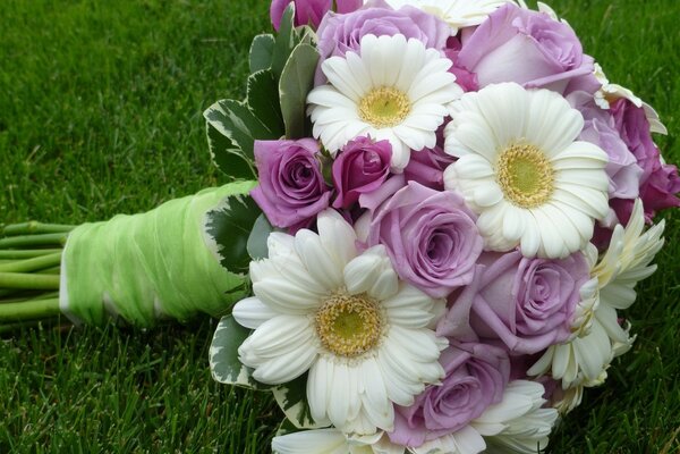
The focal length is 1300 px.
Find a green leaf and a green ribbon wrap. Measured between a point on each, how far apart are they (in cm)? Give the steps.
Green leaf: at (297, 89), depth ≈ 57.7 cm
Green ribbon wrap: at (152, 263), depth ≈ 70.1 cm
Difference across the image ≈ 11.5 cm
Depth difference = 70.1 − 57.7 = 12.4 cm
Straight-line distance = √(difference across the image² + depth difference²) = √(11.5² + 12.4²) = 16.9 cm
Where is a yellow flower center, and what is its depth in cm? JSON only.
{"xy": [349, 324], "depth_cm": 55.9}
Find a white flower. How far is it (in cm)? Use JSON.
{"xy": [340, 326], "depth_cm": 56.0}
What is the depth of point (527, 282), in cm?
54.4
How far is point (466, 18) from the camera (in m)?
0.601
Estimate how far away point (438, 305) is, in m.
0.547
